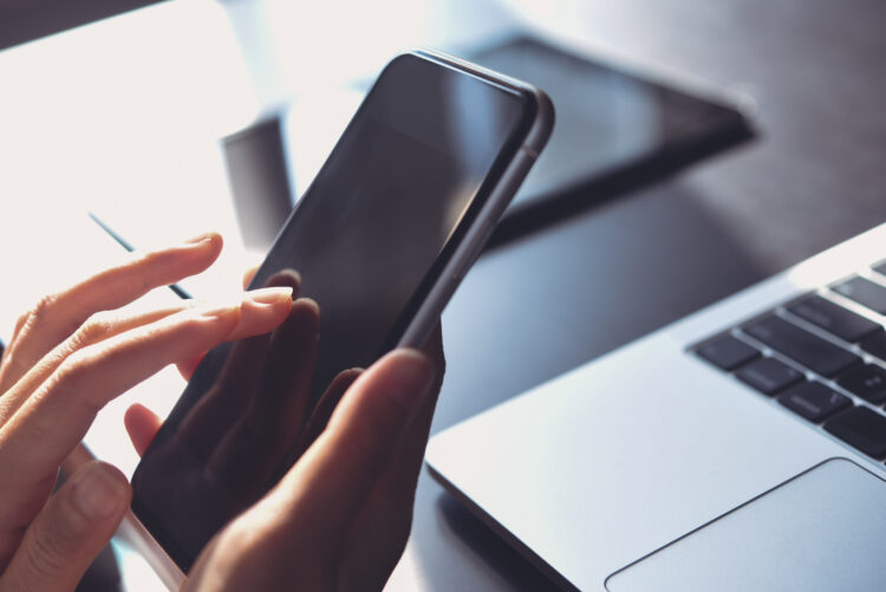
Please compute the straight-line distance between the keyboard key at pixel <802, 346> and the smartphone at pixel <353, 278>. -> ~128 millimetres
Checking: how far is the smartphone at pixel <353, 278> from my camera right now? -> Looks like 340 millimetres.
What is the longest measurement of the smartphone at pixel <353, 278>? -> About 147 millimetres.
